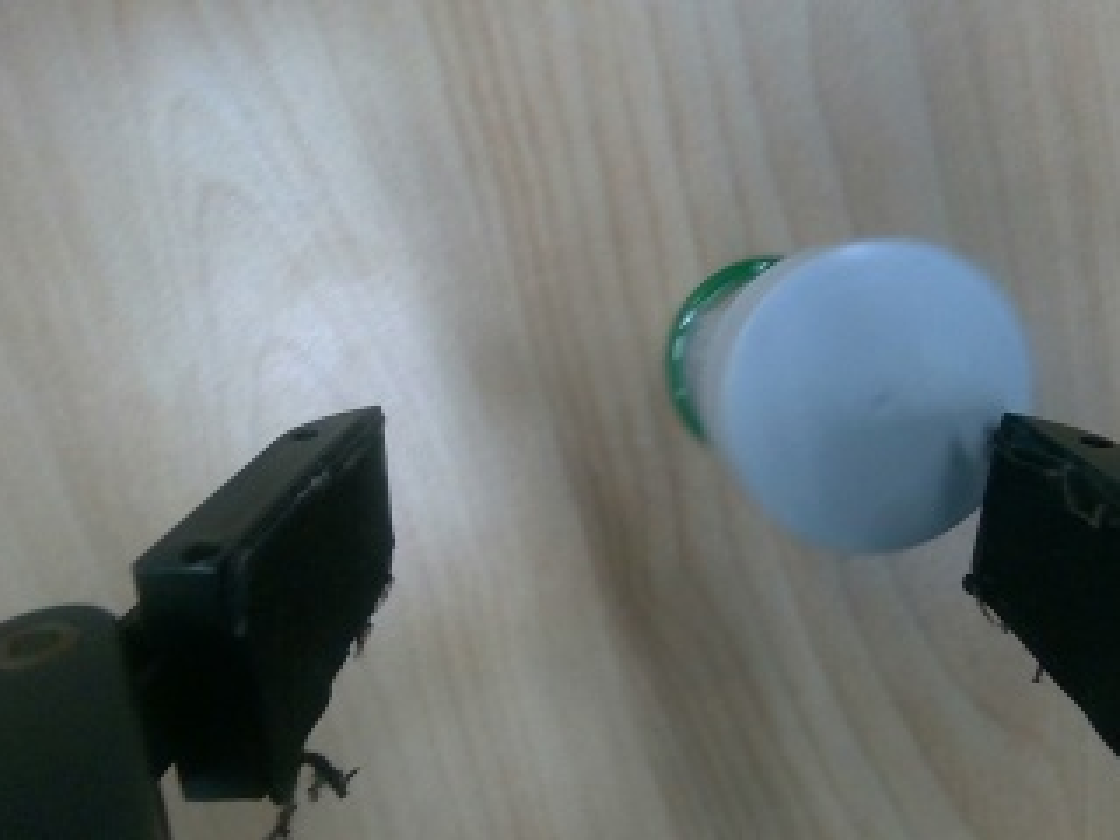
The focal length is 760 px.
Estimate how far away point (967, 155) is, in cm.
14.5
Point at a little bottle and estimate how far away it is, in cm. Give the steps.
Position in the image: (845, 397)
Endpoints: (829, 245), (879, 549)
Apparent size = sqrt((879 - 829)^2 + (549 - 245)^2) = 308 px
Real size ≈ 3.9 cm
Distance from the camera = focal length * real size / apparent size = 760 * 3.9 / 308 = 9.6 cm
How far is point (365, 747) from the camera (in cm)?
15.7
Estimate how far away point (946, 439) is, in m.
0.097
